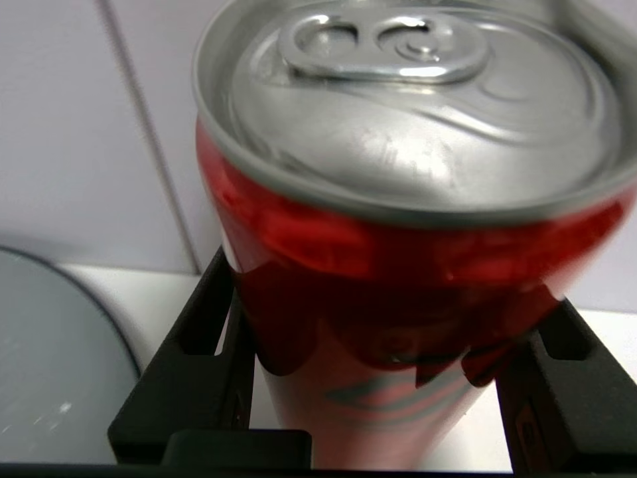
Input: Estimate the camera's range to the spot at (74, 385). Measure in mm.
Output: 173
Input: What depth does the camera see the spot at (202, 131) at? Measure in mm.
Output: 158
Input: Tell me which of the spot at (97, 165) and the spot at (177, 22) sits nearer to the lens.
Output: spot at (177, 22)
